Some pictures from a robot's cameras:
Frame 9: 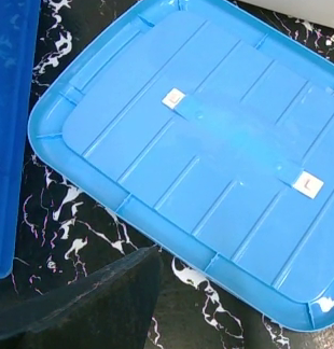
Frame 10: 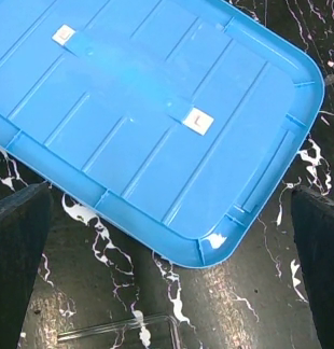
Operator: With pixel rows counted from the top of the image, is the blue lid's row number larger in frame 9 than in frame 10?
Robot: yes
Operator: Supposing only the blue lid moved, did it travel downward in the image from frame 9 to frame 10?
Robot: no
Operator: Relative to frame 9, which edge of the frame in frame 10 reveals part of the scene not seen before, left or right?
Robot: right
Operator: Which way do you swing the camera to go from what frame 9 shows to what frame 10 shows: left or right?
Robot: right
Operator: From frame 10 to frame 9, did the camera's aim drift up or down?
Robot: up
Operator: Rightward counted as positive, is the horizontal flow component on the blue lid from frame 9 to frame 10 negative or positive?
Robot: negative
